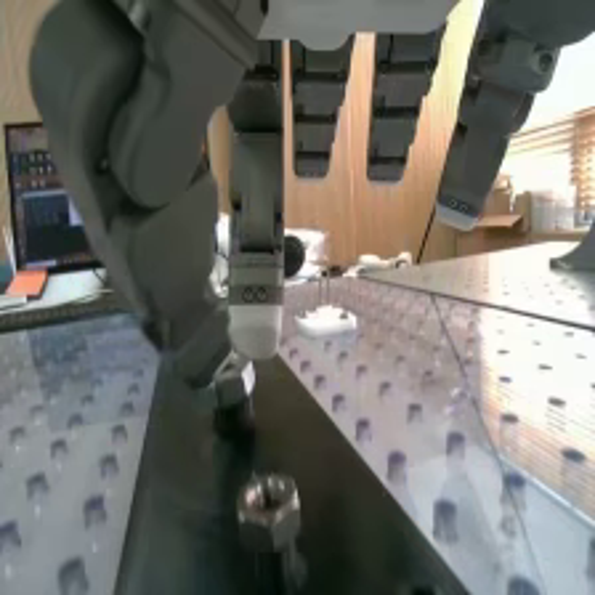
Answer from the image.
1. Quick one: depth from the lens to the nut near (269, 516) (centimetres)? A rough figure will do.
7 centimetres
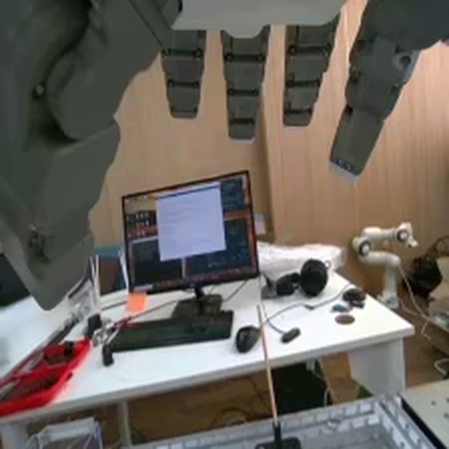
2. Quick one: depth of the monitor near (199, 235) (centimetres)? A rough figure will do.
110 centimetres
